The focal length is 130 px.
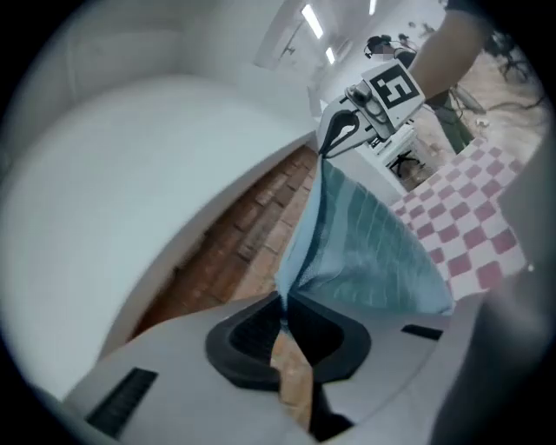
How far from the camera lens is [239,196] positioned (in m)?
0.429

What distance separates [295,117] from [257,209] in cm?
78.6

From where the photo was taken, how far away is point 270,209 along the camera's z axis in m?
0.458

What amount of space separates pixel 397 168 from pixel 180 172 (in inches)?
112.92

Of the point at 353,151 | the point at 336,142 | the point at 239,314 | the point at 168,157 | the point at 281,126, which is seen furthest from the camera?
the point at 353,151

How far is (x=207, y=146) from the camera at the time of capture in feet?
0.960

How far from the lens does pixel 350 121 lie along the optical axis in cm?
18.7

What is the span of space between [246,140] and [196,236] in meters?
0.330

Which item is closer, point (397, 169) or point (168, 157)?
point (168, 157)

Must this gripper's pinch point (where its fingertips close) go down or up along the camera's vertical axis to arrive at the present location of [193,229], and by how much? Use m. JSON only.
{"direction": "up", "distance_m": 0.044}

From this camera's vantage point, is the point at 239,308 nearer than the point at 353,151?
Yes

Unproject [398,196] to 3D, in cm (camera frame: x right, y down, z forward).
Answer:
(91.6, -21.9, 80.1)

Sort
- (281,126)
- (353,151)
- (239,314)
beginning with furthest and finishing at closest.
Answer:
(353,151) > (281,126) > (239,314)

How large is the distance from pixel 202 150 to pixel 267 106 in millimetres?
716

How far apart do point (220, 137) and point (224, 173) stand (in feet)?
0.545

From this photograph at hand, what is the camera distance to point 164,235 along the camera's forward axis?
6.55 inches

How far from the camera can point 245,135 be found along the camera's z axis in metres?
0.389

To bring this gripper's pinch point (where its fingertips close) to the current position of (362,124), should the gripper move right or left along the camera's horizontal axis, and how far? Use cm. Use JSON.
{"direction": "right", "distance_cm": 12.8}

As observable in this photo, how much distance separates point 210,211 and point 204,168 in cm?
10.1

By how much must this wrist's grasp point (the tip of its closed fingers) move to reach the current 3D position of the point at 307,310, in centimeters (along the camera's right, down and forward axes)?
(1.0, 0.2, -3.5)

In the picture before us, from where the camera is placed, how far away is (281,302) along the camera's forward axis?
0.100m

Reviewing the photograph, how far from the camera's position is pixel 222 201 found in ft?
0.951

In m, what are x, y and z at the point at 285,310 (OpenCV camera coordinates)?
(0.004, 0.071, 0.097)

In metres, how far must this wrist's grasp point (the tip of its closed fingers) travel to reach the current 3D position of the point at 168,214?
0.223

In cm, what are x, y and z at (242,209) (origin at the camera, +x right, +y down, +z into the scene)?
(-12.0, -5.2, 41.2)

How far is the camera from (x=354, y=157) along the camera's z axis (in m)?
0.786

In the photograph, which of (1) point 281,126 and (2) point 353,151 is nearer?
(1) point 281,126
